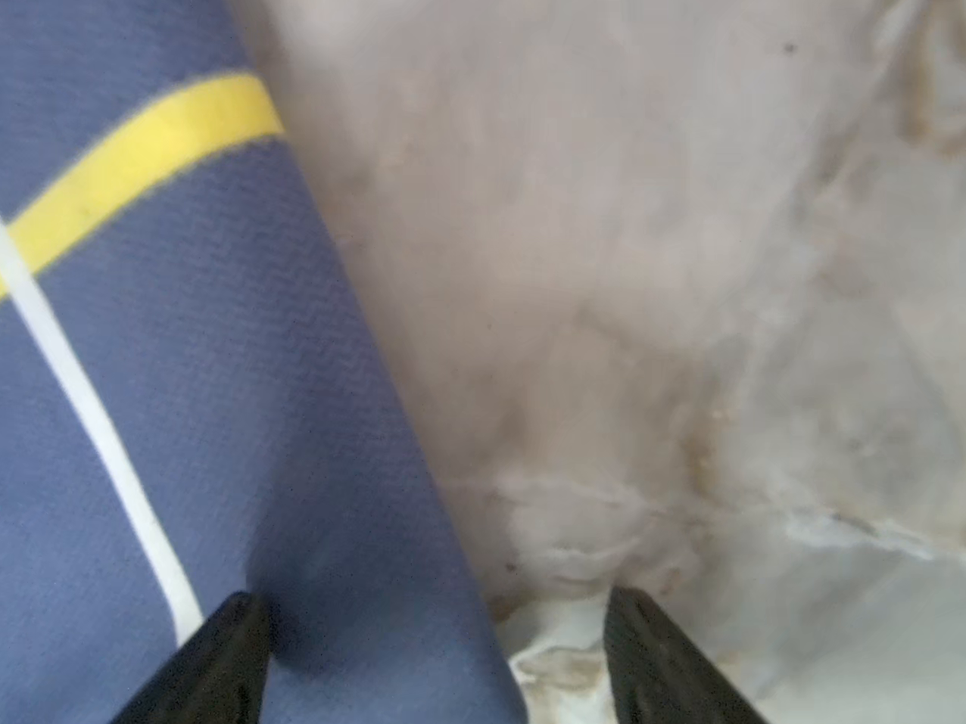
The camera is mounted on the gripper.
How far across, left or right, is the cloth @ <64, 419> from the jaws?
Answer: Left 2.8 inches
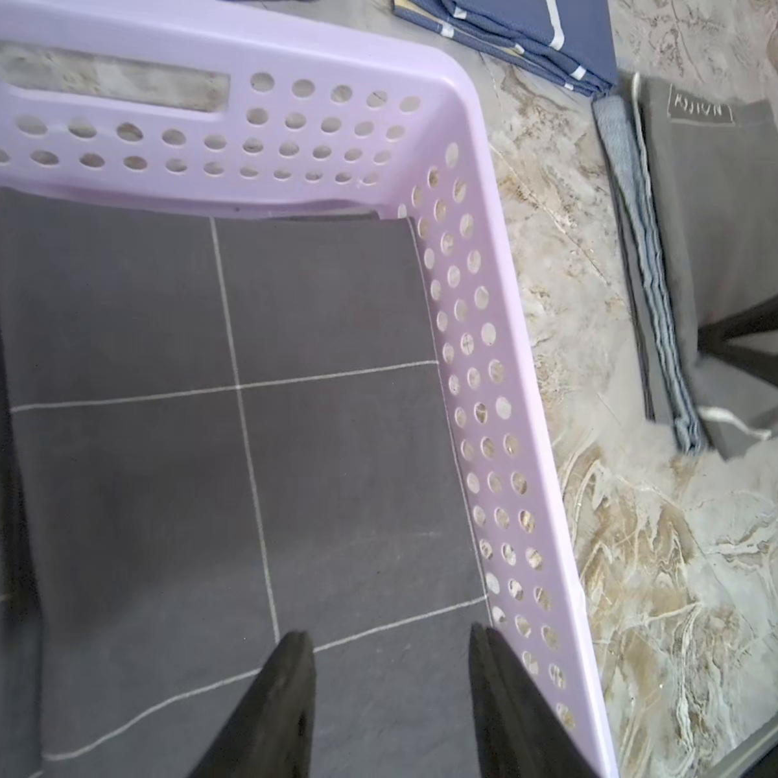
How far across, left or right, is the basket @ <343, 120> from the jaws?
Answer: Left 0.8 inches
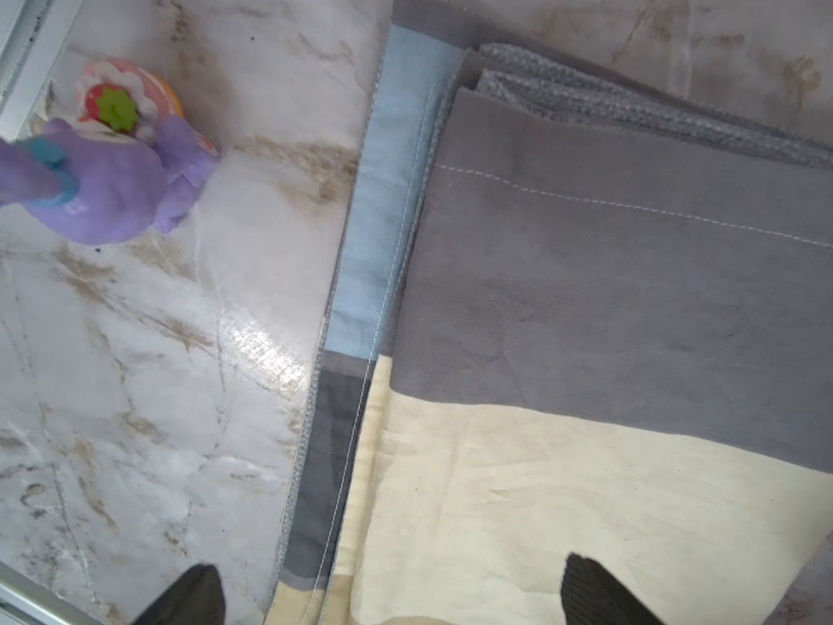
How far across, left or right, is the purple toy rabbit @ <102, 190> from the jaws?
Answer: Left 3.0 inches
